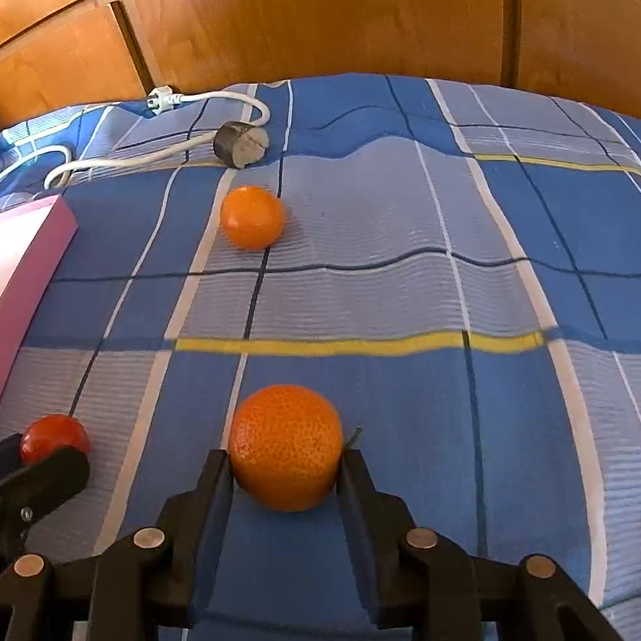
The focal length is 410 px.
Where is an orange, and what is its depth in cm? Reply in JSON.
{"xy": [286, 448], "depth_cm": 10.7}
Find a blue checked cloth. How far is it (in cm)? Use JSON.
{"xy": [557, 419], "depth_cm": 12.5}
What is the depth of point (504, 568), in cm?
6.8
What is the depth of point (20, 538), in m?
0.089
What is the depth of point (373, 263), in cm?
18.6
